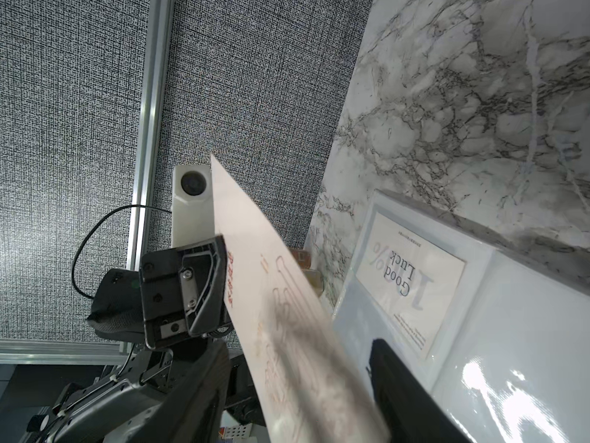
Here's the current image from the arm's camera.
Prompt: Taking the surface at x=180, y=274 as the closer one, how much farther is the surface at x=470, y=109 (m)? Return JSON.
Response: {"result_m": 0.056}

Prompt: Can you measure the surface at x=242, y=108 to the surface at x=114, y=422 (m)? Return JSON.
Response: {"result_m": 0.546}

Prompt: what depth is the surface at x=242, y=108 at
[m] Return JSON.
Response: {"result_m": 0.560}

